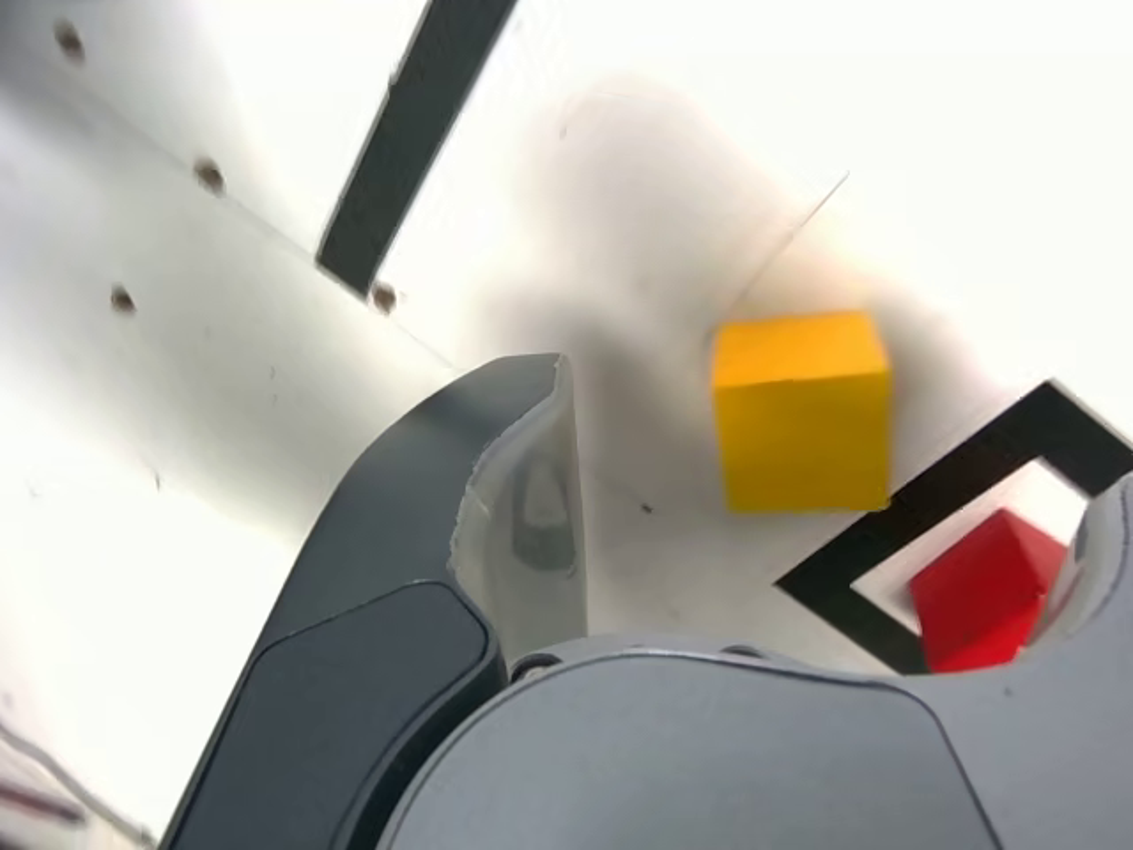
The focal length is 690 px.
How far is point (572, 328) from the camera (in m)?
0.21
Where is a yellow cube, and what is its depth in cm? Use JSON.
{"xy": [801, 381], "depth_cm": 16.0}
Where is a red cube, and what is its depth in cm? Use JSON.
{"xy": [981, 594], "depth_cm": 19.5}
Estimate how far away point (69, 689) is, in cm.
40.0
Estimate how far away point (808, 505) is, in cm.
17.6
